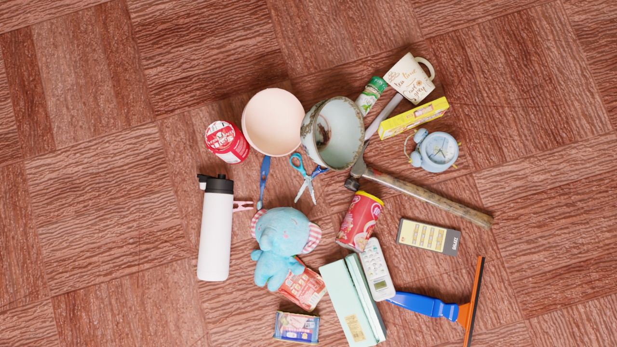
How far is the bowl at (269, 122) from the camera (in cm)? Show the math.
Edge pixels: (273, 88), (273, 156)
Real span across the line of sight ≈ 15.4 cm
Span in the image = 156 − 88 = 68 px
Focal length ≈ 440 px
Depth = focal length × real span ÷ span in the image = 440 × 15.4 ÷ 68 = 99.6 cm
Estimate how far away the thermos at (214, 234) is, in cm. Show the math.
Edge pixels: (218, 174), (217, 281)
Real span across the line of sight ≈ 23.9 cm
Span in the image = √((218 − 217)² + (281 − 174)²) = 107 px
Depth = focal length × real span ÷ span in the image = 440 × 23.9 ÷ 107 = 98.3 cm
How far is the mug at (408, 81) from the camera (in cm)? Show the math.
Edge pixels: (396, 62), (429, 94)
Real span across the line of sight ≈ 10.3 cm
Span in the image = √((429 − 396)² + (94 − 62)²) = 46 px
Depth = focal length × real span ÷ span in the image = 440 × 10.3 ÷ 46 = 98.5 cm
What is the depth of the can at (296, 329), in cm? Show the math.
Edge pixels: (275, 325), (318, 330)
Real span across the line of sight ≈ 9.5 cm
Span in the image = √((318 − 275)² + (330 − 325)²) = 43 px
Depth = focal length × real span ÷ span in the image = 440 × 9.5 ÷ 43 = 97.2 cm
